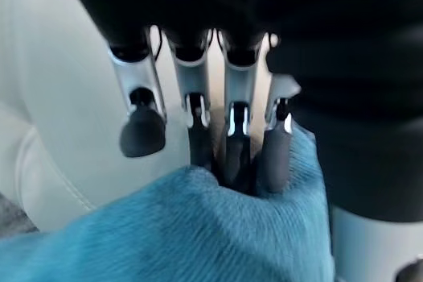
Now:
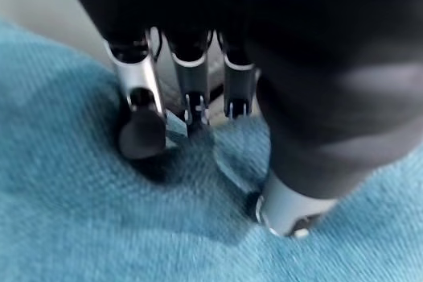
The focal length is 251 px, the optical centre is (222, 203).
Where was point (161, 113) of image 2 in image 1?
on the gripper
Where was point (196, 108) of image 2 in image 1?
on the gripper
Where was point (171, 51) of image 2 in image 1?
on the gripper
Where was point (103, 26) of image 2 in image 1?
on the gripper
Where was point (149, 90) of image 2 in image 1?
on the gripper
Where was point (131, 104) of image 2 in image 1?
on the gripper
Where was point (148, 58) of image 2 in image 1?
on the gripper
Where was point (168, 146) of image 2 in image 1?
on the gripper
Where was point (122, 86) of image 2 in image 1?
on the gripper
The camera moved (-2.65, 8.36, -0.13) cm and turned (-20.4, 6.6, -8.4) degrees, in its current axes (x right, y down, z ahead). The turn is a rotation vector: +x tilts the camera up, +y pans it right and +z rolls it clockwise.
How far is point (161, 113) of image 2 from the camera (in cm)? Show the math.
Same point in image 1: it moves with the camera, so can't triangulate
Depth by eye ≈ 10.6 cm
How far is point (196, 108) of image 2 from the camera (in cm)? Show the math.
Same point in image 1: it moves with the camera, so can't triangulate
Depth by eye ≈ 14.4 cm
